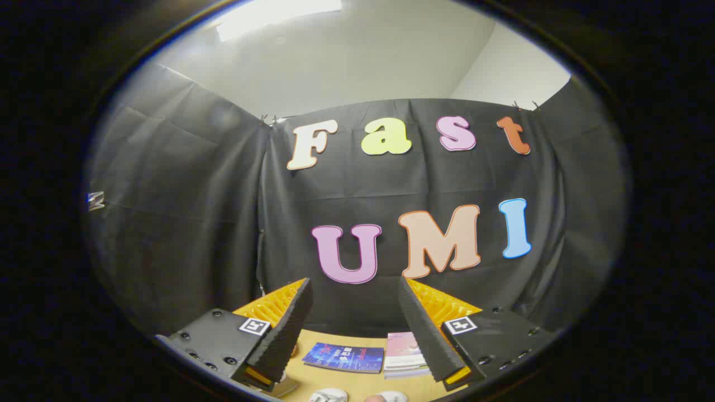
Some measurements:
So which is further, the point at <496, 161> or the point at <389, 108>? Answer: the point at <389, 108>
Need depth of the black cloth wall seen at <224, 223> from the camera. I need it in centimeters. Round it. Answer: ~66cm
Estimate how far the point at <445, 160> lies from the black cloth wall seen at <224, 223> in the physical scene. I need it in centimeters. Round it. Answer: ~102cm
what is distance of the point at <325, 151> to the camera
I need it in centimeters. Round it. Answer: ~82cm
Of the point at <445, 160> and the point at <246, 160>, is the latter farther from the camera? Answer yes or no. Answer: yes
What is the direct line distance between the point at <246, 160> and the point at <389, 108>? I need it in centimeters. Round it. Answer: ~81cm
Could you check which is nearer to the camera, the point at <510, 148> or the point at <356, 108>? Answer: the point at <510, 148>
